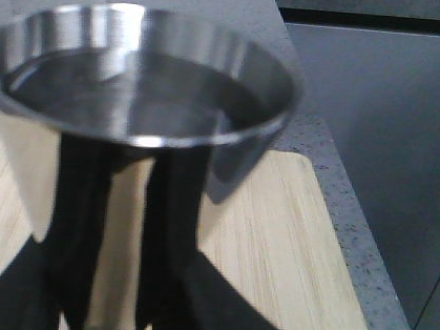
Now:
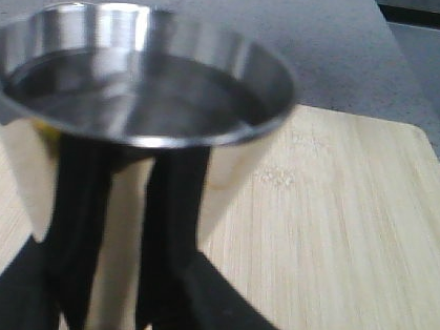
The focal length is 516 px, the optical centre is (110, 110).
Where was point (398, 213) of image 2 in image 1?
[278, 259]
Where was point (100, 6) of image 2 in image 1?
moved
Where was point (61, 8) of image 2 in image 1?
moved
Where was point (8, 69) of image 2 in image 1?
moved
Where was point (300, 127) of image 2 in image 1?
hidden
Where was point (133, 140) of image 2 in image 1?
moved
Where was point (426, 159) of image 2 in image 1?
[311, 190]
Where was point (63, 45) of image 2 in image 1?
moved
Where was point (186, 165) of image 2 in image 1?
on the gripper
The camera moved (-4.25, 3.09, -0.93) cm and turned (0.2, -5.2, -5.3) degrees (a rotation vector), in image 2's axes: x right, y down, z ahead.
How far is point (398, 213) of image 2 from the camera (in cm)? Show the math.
Same point in image 1: (278, 259)
Lens distortion: small
Without the rotation = (278, 259) rotated by (-0.2, 5.2, 5.3) degrees = (316, 284)
Parallax in x = 316 − 398 = -82 px
Pixels from centre = 316 − 110 = 206 px
Depth = (focal length × move right − pixels from centre × move ahead) ÷ parallax = (516 × (-4.25) − 206 × (-0.93)) ÷ (-82) = (-2193 − (-191.58)) ÷ (-82) = -2001.42 ÷ (-82) = 24.4 cm
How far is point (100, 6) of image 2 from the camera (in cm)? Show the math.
Same point in image 1: it moved, so can't triangulate
Estimated depth ≈ 9.7 cm
